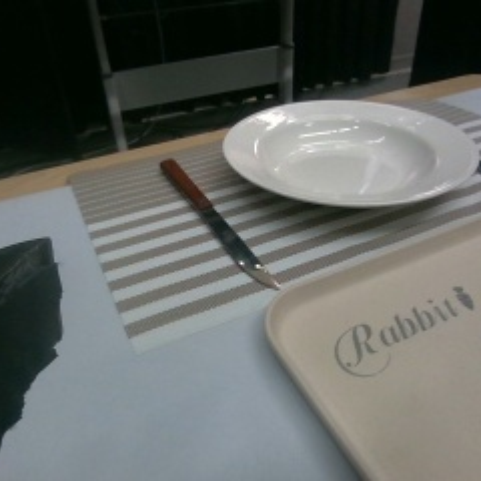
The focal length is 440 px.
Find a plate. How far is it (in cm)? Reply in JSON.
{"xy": [333, 153], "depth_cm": 42.5}
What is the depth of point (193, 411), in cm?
21.6
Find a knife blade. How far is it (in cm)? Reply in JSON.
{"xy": [245, 259], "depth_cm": 30.7}
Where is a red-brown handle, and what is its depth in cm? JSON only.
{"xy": [177, 177], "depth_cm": 39.9}
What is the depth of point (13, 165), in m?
1.815
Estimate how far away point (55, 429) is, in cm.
21.2
